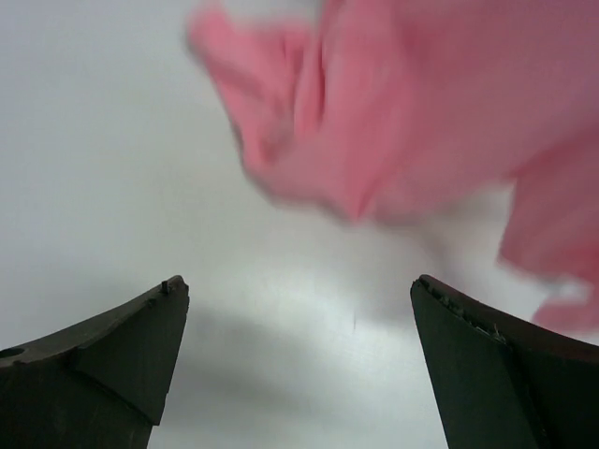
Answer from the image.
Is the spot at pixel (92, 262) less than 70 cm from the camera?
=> yes
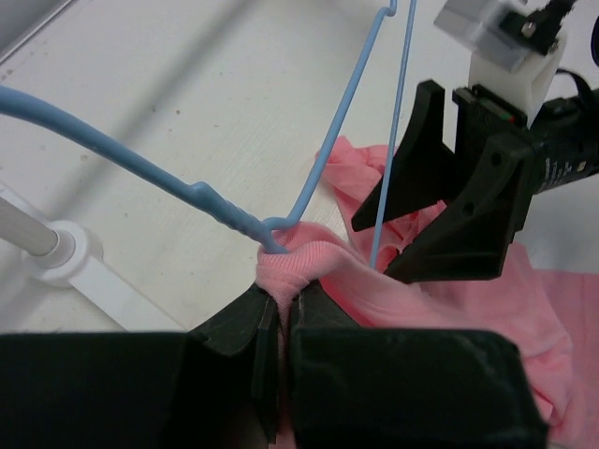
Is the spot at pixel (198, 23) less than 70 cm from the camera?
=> yes
